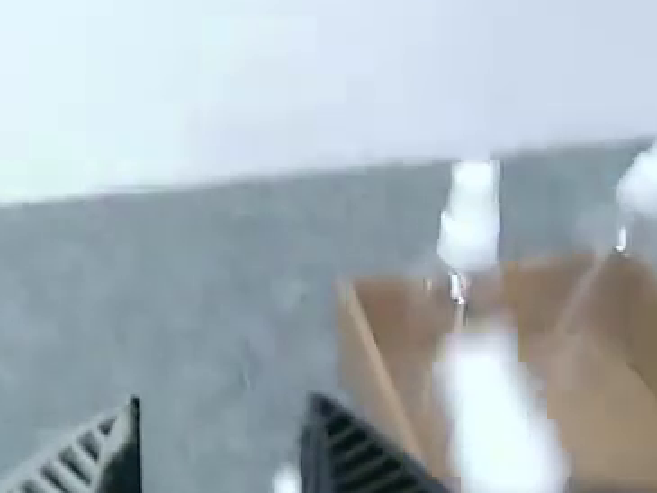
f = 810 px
Q1. Depth check: which is nearer the camera, the spot at pixel [531, 207] or the spot at pixel [31, 416]?
A1. Between the spot at pixel [31, 416] and the spot at pixel [531, 207], the nearer to the camera turns out to be the spot at pixel [31, 416].

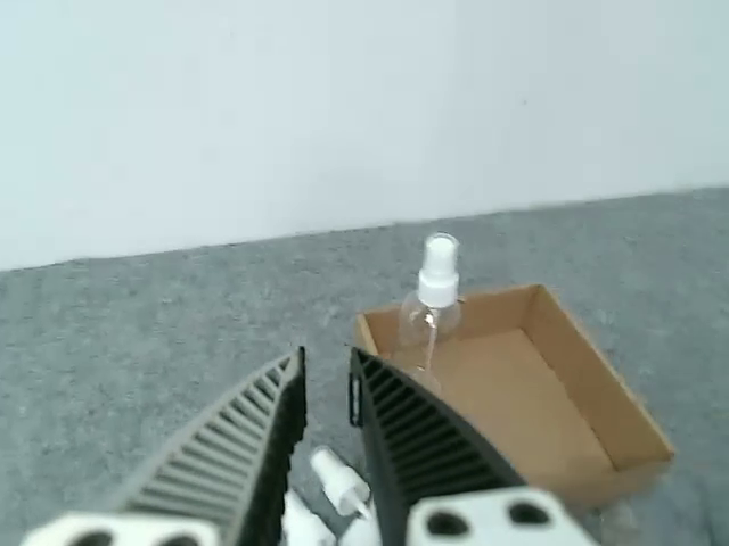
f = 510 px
Q2. Depth check: which is nearer the camera, the spot at pixel [230, 347] or the spot at pixel [658, 286]?
A2. Between the spot at pixel [658, 286] and the spot at pixel [230, 347], the nearer to the camera turns out to be the spot at pixel [230, 347].

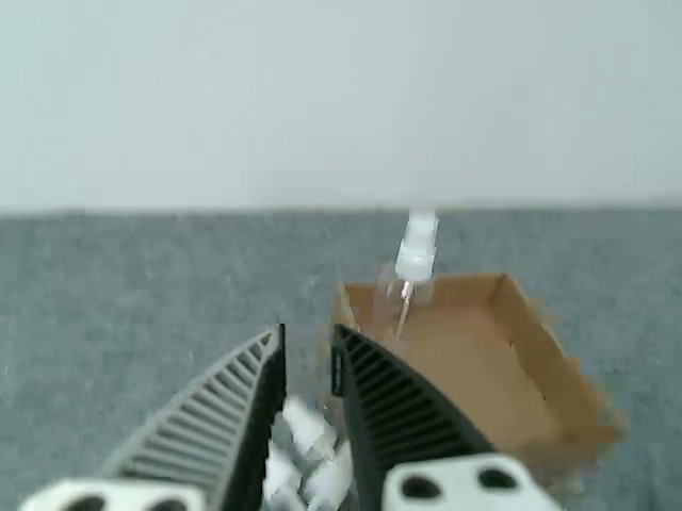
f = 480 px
Q3. Depth check: which is nearer the camera, the spot at pixel [449, 209] or the spot at pixel [167, 244]?
A3. Between the spot at pixel [167, 244] and the spot at pixel [449, 209], the nearer to the camera turns out to be the spot at pixel [167, 244].

